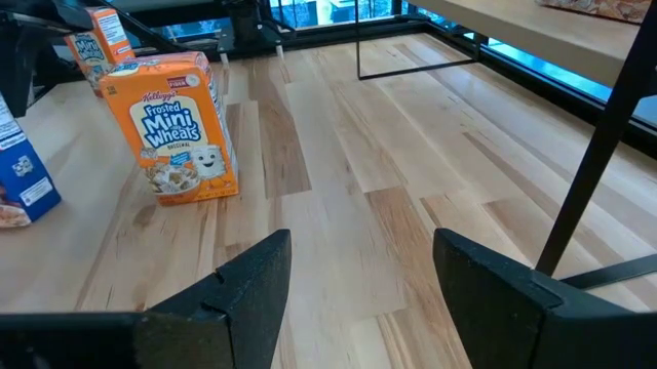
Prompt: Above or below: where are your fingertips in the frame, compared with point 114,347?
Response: Above

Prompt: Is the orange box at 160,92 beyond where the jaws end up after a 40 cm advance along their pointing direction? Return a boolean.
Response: False

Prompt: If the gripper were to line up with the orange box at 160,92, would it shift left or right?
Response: left

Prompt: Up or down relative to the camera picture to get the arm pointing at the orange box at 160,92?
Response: up

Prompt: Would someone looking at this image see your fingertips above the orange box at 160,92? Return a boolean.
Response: False

